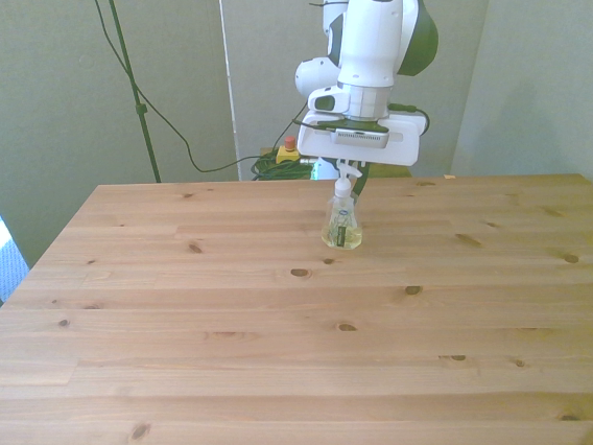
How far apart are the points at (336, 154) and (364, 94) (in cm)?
11.2
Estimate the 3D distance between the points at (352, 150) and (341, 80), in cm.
11.4
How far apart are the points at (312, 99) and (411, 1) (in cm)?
25.7
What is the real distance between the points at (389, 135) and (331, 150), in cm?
9.6
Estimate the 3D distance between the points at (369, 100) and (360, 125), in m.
0.044
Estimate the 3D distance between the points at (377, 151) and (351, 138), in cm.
4.8
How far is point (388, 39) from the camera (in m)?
0.579
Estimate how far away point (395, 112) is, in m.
0.654
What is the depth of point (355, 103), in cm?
62.1
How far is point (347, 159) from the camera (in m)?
0.694
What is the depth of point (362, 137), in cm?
66.6
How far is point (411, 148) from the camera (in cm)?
66.0
